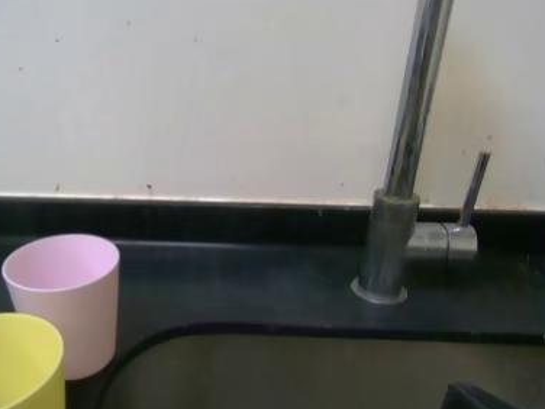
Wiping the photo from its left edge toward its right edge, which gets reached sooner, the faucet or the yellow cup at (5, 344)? The yellow cup
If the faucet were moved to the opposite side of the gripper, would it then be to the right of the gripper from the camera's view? No
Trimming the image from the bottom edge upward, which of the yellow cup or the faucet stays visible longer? The faucet
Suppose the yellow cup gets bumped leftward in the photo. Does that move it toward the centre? No
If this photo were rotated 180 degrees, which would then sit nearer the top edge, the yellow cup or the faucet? The yellow cup
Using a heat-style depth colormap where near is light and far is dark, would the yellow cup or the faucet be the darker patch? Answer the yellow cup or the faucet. The faucet
